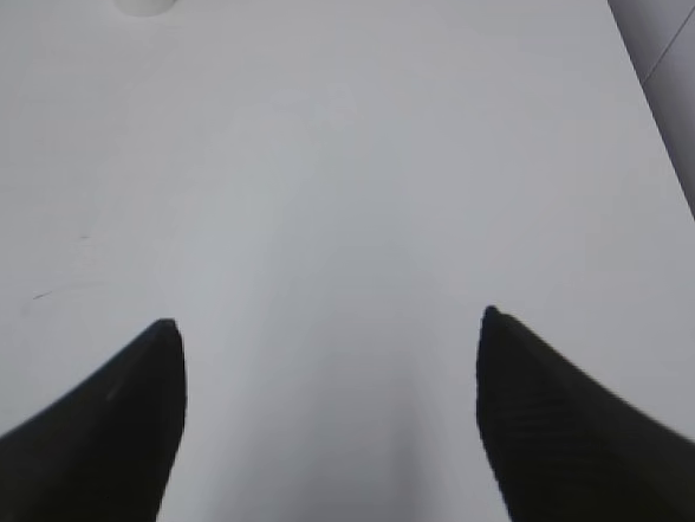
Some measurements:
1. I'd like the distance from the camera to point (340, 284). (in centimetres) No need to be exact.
37 cm
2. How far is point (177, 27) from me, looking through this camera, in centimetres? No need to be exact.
49 cm
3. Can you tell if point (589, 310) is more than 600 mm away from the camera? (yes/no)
No
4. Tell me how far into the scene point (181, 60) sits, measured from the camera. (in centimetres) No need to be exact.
47 cm
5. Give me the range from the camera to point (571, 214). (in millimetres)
428 mm
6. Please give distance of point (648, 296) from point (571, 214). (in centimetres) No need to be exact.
8 cm
